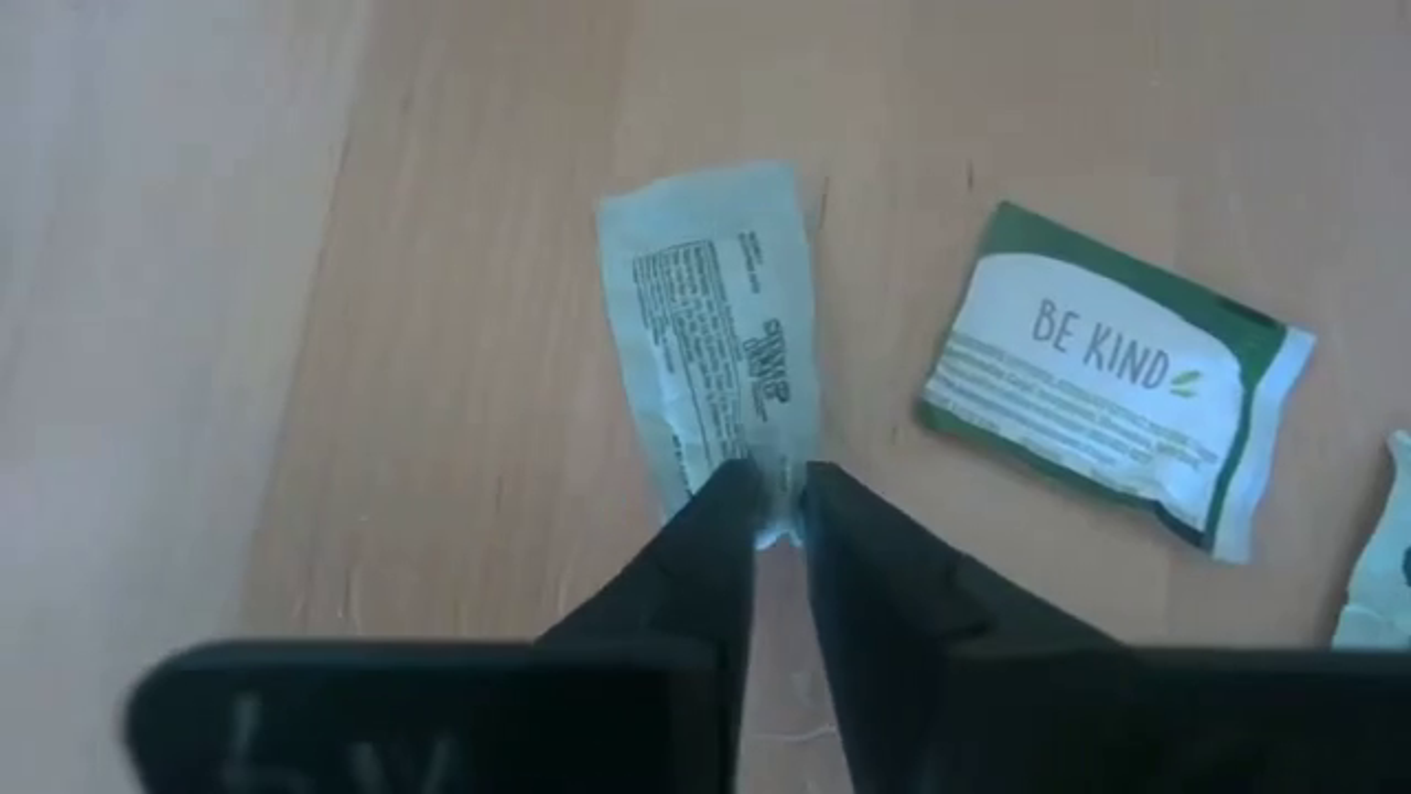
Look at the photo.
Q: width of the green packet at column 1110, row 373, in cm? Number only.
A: 3.2
